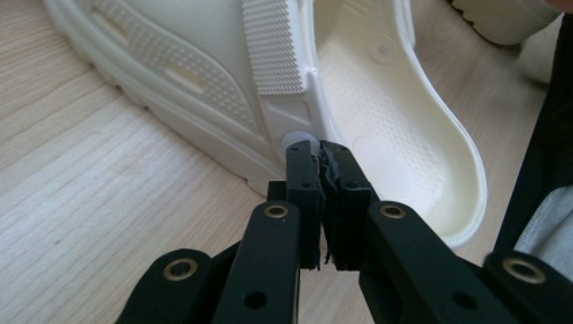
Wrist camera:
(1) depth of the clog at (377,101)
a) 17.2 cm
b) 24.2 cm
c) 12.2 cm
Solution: a) 17.2 cm
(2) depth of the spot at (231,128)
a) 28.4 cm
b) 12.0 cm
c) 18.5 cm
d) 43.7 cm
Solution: b) 12.0 cm
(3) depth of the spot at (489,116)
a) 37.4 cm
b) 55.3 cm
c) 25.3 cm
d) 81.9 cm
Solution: c) 25.3 cm
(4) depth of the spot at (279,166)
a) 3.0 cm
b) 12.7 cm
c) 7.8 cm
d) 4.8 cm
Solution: b) 12.7 cm
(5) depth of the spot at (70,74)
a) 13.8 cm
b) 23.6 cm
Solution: a) 13.8 cm
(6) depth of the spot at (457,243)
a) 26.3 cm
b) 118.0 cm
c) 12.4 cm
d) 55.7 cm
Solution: c) 12.4 cm
